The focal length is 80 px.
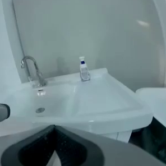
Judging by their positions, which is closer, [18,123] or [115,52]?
[18,123]

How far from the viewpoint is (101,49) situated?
75.0cm

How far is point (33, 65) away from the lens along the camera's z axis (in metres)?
0.76

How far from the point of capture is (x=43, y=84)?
0.60 meters

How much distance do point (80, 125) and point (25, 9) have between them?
3.614 feet

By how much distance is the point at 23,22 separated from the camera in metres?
0.62

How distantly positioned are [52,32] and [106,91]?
0.69 m

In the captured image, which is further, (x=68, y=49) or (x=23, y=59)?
(x=68, y=49)

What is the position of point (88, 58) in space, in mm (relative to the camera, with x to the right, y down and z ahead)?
(53, -224, 767)

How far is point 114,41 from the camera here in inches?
28.96

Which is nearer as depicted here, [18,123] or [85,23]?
[18,123]

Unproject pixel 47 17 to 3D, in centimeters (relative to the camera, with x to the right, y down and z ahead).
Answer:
(-28.8, -62.7, 63.4)

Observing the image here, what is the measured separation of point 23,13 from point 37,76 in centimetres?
72.4

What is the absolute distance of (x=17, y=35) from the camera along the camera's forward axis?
63.7 centimetres

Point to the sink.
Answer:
(72, 102)

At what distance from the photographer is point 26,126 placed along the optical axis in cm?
20.0

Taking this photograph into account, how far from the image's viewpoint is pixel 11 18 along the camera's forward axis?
0.54 m

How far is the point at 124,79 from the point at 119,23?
0.51 meters
